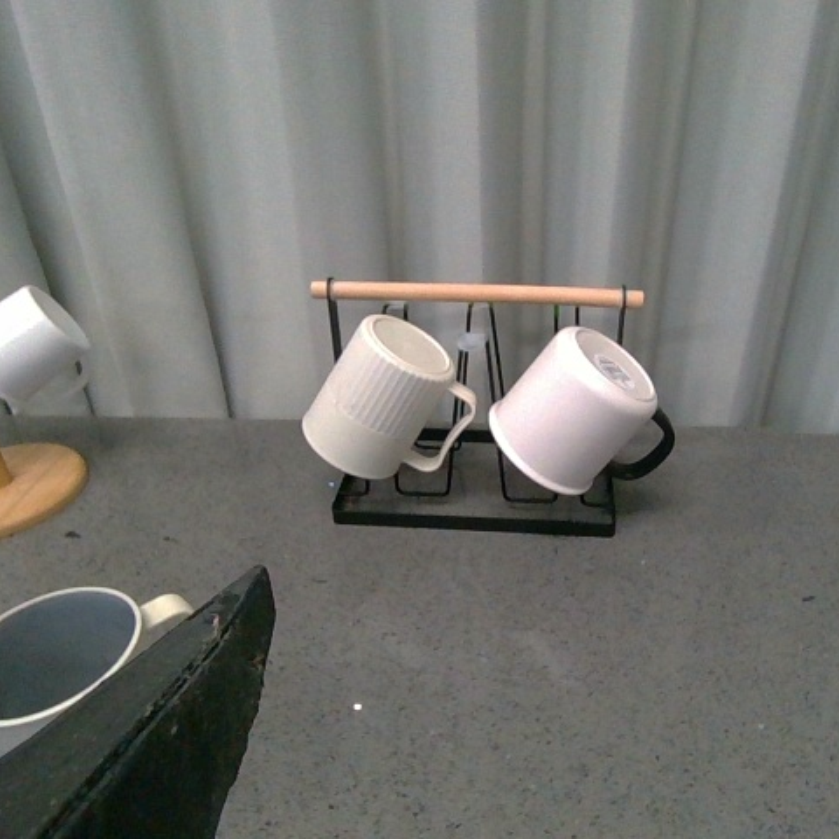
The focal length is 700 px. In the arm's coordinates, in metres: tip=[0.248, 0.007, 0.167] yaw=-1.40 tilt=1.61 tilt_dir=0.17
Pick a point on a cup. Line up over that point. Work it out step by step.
Cup: pixel (39, 665)
Going straight down, the gripper lands: below the picture
Offset right in the picture ≈ -0.245 m
Offset up in the picture ≈ 0.179 m
Picture right, in the arm's axes = (cos(yaw), sin(yaw)) = (cos(-1.40), sin(-1.40)) = (0.170, -0.985)
Picture up, in the arm's axes = (-sin(yaw), cos(yaw)) = (0.985, 0.170)
Move = offset right * picture right + offset up * picture up = -0.245 * (0.170, -0.985) + 0.179 * (0.985, 0.170) = (0.135, 0.272) m
Goal = tip + move = (0.248, 0.007) + (0.135, 0.272) = (0.383, 0.279) m
Distance to move = sqrt(0.135^2 + 0.272^2) = 0.304 m
Lined up before the move (within 0.02 m)? 0.304 >= 0.02, so no
